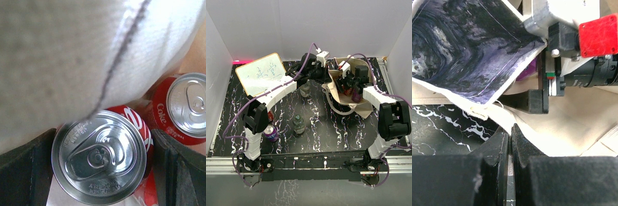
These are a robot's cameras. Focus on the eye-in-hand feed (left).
| the red cola can seen at (99,157) fingertip range | 3.8cm |
